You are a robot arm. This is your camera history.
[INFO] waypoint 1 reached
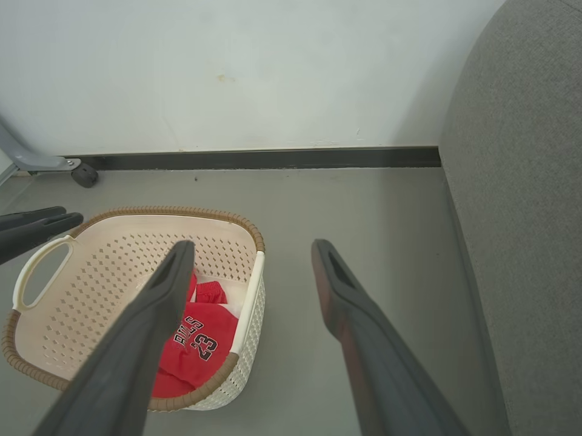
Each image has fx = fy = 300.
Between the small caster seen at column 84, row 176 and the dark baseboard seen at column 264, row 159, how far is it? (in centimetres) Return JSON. {"value_cm": 44.5}
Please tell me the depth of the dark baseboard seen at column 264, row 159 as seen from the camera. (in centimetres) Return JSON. {"value_cm": 63.7}
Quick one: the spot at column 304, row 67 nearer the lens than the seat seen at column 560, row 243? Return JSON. {"value": false}
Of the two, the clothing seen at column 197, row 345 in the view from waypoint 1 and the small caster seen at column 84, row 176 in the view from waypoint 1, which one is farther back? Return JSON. {"value": "small caster"}
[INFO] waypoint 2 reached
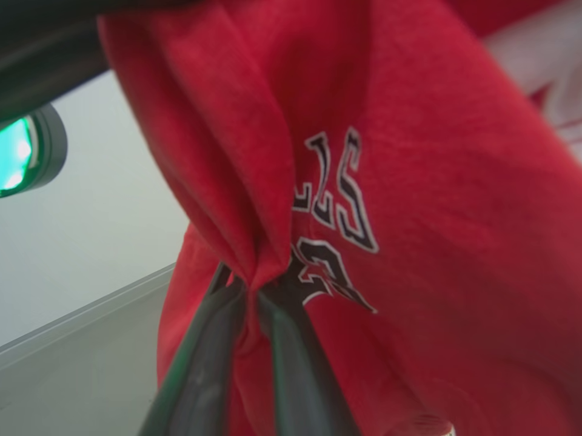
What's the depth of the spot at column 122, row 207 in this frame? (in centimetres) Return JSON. {"value_cm": 66.2}
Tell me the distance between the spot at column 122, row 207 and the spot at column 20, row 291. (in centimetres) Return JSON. {"value_cm": 26.4}
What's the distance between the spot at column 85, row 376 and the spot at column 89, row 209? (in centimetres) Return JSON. {"value_cm": 35.1}
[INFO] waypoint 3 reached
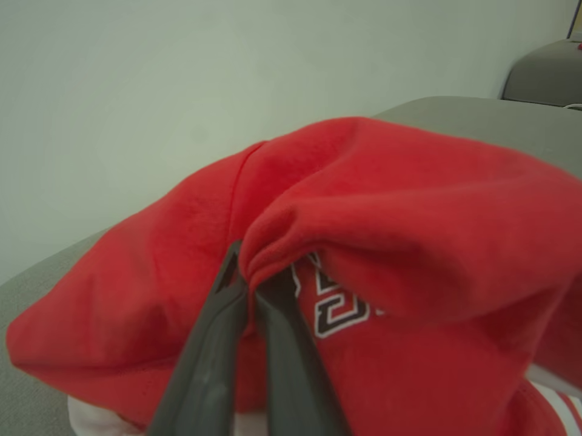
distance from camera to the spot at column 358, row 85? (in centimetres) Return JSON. {"value_cm": 56.6}
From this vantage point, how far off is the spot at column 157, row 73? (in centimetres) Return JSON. {"value_cm": 35.5}
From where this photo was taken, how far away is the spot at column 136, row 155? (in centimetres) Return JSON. {"value_cm": 37.6}
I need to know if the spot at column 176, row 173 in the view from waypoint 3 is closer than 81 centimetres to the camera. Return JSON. {"value": true}
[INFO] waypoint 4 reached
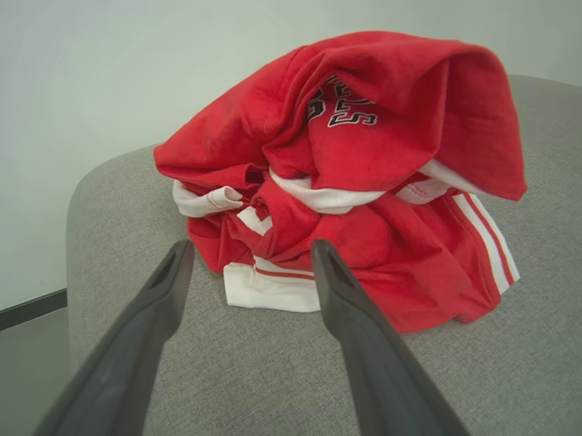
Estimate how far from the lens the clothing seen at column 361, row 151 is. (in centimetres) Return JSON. {"value_cm": 13.9}
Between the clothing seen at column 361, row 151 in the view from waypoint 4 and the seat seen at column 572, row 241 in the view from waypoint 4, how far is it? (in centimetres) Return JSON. {"value_cm": 23.2}
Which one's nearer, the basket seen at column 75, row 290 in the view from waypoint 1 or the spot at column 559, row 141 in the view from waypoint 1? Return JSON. {"value": "spot at column 559, row 141 in the view from waypoint 1"}
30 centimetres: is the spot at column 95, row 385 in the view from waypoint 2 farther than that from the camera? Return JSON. {"value": true}
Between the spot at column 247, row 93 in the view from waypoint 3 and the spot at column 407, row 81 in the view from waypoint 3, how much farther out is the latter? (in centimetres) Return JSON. {"value_cm": 21.4}
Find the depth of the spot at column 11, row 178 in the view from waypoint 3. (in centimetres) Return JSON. {"value_cm": 29.8}
